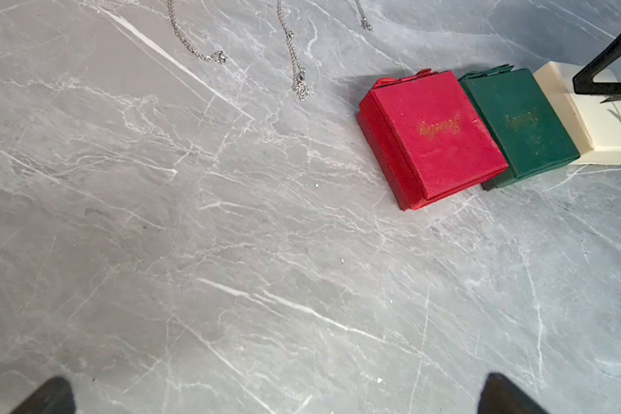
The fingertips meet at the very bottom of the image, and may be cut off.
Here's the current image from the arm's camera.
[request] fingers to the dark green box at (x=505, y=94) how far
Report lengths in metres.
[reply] 0.333 m from the fingertips.
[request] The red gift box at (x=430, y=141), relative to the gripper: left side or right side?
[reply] Hmm, right.
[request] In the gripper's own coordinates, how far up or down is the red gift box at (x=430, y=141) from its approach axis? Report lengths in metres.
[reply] The gripper should go 0.037 m down.
